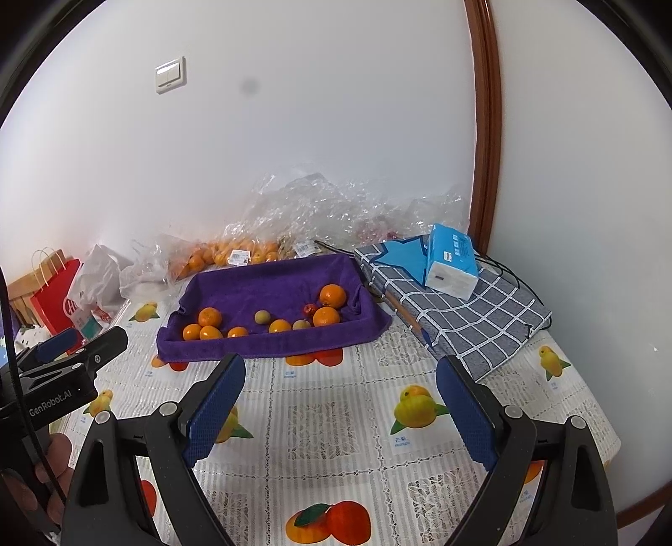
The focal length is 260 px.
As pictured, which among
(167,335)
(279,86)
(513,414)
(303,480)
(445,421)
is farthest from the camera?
(279,86)

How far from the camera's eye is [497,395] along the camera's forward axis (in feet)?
0.890

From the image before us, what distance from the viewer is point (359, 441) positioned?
250mm

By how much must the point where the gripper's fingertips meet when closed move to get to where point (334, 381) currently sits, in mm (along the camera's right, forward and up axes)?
(-10, 194, -90)

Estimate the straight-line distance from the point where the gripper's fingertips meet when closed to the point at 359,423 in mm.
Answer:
189

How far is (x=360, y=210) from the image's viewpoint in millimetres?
606

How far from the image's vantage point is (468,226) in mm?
687

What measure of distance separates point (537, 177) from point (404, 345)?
49.9cm

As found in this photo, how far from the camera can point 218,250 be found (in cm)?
59.1

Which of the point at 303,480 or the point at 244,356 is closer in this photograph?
the point at 303,480

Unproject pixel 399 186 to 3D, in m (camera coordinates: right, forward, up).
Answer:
(0.152, 0.625, 0.257)

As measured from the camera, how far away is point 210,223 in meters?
0.618

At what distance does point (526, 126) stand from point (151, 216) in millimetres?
1011

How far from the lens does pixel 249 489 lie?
7.83 inches

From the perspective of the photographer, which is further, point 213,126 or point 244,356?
point 213,126

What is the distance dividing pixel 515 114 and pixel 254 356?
0.767 m

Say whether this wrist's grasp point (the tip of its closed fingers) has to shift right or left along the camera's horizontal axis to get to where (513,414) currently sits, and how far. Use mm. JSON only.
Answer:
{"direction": "right", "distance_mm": 60}

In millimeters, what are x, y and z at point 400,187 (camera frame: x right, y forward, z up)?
(153, 625, 256)

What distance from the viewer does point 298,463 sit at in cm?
22.8

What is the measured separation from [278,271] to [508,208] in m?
0.599

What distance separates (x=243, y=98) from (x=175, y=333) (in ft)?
1.742

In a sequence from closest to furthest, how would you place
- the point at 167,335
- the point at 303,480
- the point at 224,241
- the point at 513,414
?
the point at 513,414 → the point at 303,480 → the point at 167,335 → the point at 224,241

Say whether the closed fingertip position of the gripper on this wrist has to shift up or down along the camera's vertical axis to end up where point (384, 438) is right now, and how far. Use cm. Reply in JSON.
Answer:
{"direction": "down", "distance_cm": 13.4}

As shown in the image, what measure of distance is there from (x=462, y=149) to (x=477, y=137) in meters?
0.062

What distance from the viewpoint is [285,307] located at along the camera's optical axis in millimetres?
442

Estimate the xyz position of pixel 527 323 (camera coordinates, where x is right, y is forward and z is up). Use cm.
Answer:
(30.2, 33.6, -6.1)

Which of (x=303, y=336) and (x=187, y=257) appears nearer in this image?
(x=303, y=336)
